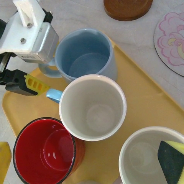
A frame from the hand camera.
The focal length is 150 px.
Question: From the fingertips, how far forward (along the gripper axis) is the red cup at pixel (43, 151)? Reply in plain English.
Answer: Around 12.6 cm to go.

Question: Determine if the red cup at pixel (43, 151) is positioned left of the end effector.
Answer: yes

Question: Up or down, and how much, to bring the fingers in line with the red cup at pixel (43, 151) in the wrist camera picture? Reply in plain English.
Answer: Just 14.1 cm down.

